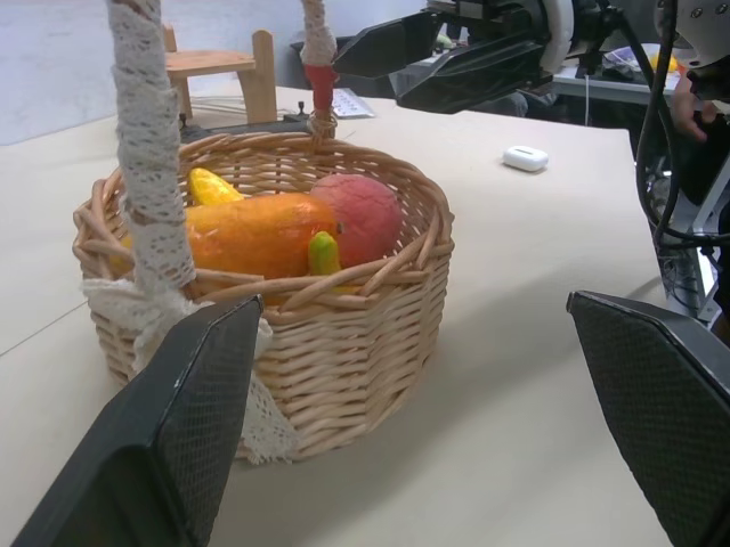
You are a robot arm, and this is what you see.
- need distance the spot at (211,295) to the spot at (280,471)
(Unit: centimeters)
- 10.2 centimeters or so.
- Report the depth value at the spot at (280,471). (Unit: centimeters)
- 21.4 centimeters from the camera.
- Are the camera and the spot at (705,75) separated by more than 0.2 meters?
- yes
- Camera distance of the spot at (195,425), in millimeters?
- About 65 millimeters from the camera.
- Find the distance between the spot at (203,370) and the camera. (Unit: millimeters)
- Maybe 69 millimeters.
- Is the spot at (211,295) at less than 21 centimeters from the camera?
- yes
